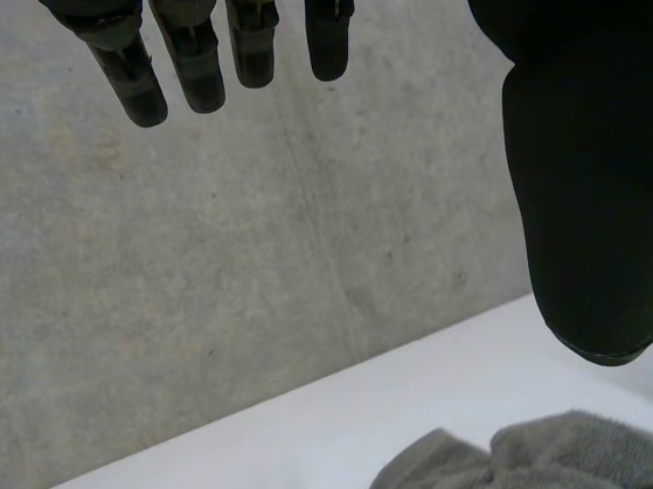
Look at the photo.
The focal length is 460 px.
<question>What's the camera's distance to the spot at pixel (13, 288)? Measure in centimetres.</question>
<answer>Roughly 60.4 centimetres</answer>
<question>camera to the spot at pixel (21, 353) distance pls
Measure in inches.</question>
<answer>Roughly 24.1 inches</answer>
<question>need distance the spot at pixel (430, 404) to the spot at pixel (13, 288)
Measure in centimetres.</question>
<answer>Roughly 55.2 centimetres</answer>
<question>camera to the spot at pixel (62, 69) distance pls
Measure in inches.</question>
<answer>Roughly 23.7 inches</answer>
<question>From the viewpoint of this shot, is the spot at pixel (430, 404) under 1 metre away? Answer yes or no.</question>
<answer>Yes</answer>
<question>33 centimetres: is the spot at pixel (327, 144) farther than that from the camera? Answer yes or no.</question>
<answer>Yes</answer>
